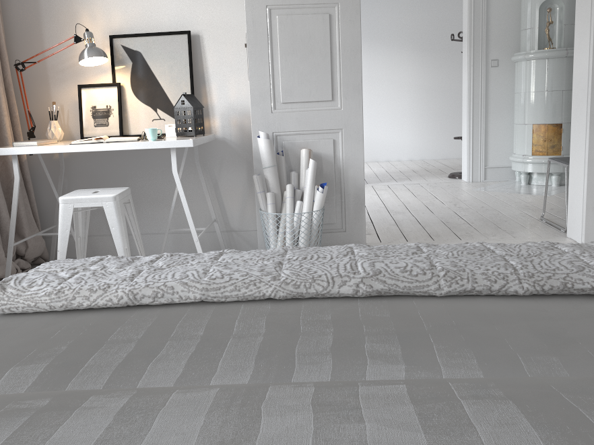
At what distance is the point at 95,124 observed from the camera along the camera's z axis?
3.57m

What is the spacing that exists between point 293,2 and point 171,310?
8.89ft

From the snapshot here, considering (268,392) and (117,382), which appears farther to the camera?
(117,382)

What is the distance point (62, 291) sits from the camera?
114 cm

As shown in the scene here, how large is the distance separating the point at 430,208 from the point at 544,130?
5.64 feet

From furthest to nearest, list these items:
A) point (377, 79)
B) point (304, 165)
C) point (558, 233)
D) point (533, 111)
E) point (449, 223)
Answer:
point (377, 79), point (533, 111), point (449, 223), point (558, 233), point (304, 165)

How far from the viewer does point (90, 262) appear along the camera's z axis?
132 cm

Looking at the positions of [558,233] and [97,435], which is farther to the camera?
[558,233]

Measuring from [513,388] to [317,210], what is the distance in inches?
104

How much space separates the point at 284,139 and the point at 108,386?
2819 millimetres

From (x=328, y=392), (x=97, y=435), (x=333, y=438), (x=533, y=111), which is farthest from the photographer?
(x=533, y=111)

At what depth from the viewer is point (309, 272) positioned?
1131mm

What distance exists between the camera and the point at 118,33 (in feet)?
11.7

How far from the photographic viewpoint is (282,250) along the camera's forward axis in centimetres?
131

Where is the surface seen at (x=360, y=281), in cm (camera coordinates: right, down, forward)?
(12, 11, 110)

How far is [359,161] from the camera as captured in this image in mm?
3612

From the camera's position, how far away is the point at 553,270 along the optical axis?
111 cm

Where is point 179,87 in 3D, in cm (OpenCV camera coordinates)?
(-71, -81, 356)

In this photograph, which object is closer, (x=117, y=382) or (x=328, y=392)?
(x=328, y=392)

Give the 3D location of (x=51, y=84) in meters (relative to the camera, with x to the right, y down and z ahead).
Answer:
(-1.52, -0.86, 3.65)

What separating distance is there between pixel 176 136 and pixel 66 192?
3.07ft

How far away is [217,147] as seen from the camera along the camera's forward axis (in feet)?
12.1

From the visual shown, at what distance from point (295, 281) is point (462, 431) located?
1.92 feet
